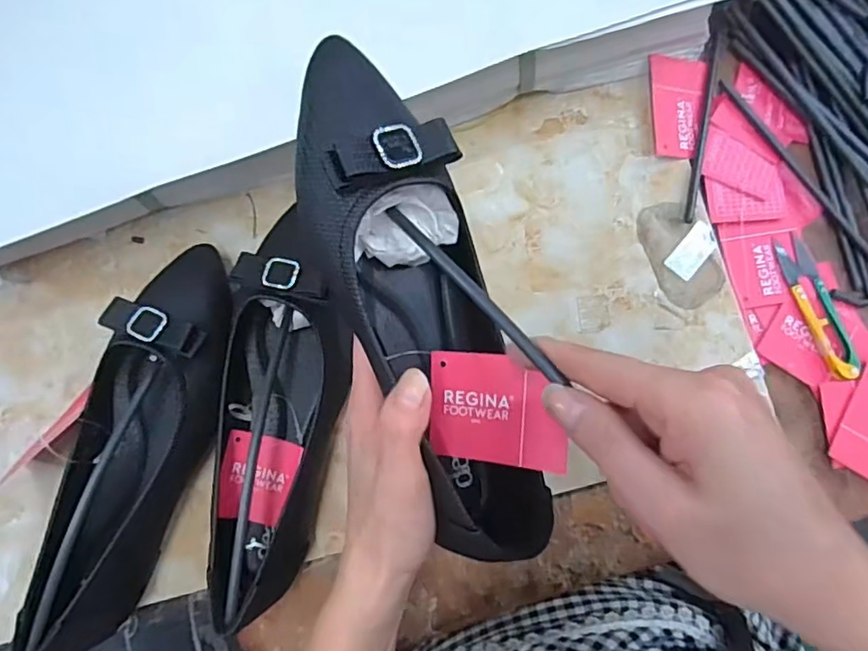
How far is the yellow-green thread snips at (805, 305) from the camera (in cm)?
39.1
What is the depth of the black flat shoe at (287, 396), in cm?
37.1
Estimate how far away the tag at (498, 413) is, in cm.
29.2
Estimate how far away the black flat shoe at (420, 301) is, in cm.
28.2
